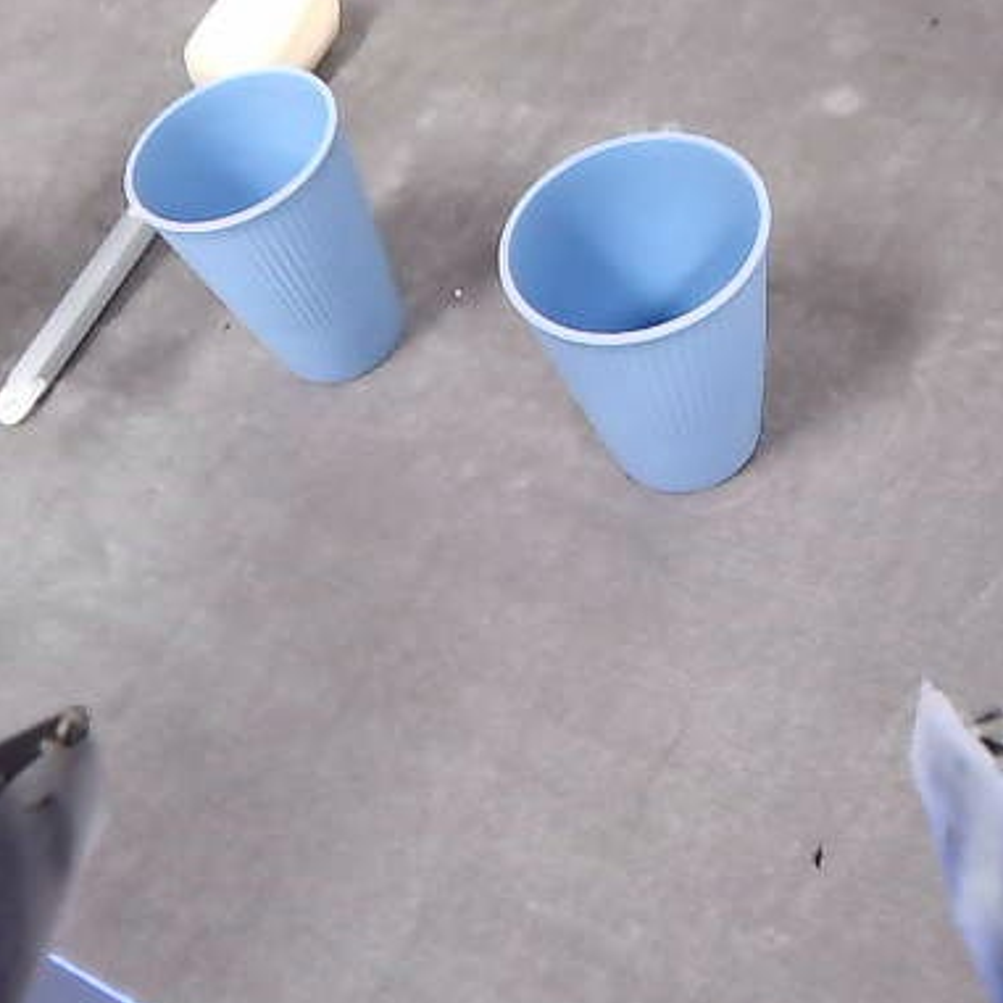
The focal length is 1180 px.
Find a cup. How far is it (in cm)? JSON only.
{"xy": [246, 177], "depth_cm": 47.0}
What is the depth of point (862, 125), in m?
0.494
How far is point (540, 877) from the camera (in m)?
0.373
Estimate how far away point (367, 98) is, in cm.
59.5
